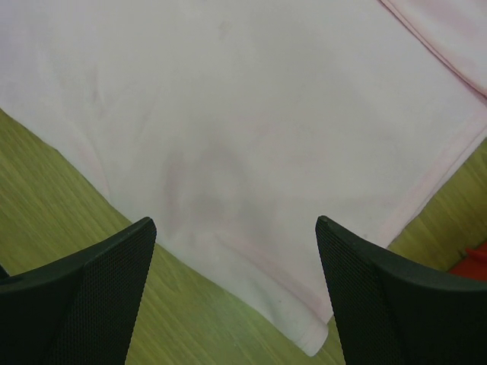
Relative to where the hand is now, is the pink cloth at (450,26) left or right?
right
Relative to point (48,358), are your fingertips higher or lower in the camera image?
higher
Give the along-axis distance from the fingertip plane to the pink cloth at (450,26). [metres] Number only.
0.185
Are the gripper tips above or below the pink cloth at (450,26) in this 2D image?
below
